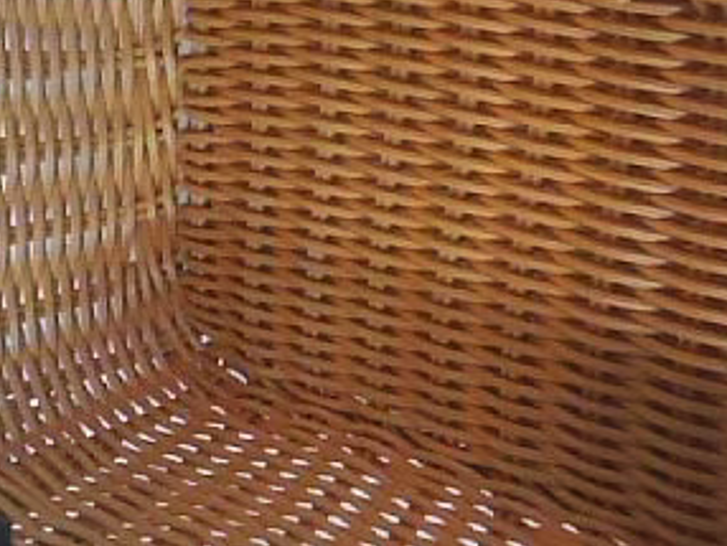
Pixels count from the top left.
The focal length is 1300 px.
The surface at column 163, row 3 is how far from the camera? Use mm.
Looks like 354 mm.
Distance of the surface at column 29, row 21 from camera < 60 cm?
Yes
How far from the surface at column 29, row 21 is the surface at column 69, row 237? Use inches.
Roughly 2.3 in.
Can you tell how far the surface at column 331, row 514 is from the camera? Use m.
I'd say 0.316 m.
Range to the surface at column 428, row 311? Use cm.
31.9 cm from the camera.
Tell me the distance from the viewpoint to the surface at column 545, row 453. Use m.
I'd estimate 0.303 m.
